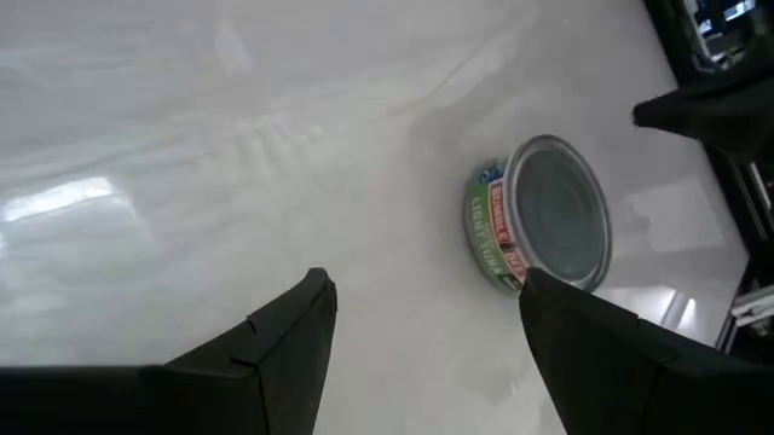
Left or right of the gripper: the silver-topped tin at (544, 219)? Right.
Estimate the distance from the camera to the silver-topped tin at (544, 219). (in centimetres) ~19.5 cm.
